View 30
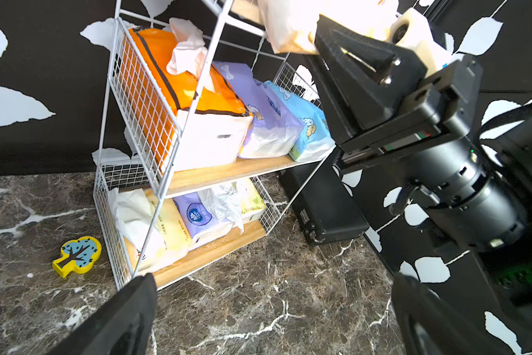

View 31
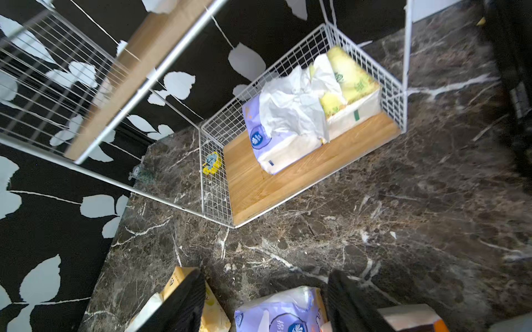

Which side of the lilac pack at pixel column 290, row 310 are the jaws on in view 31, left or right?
left
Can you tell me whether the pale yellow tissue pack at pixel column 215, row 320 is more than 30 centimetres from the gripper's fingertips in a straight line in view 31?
No.
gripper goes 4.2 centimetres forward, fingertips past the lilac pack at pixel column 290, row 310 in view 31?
No.
